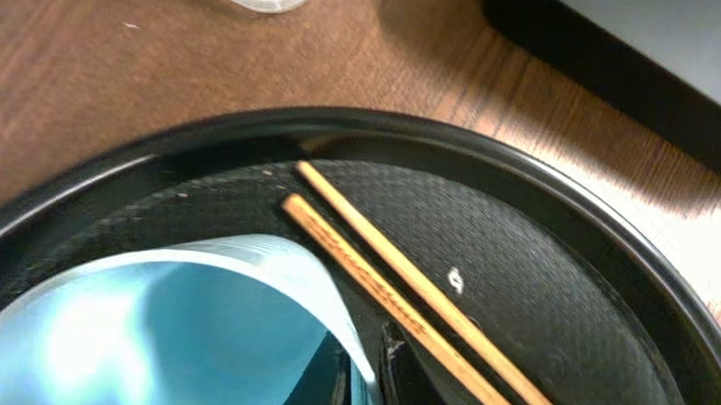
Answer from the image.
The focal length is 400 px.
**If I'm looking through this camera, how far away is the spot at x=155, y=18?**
163 millimeters

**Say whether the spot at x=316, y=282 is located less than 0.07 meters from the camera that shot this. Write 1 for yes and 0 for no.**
0

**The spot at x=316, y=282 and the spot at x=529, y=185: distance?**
94 millimeters

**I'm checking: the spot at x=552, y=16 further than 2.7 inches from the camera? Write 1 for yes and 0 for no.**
1

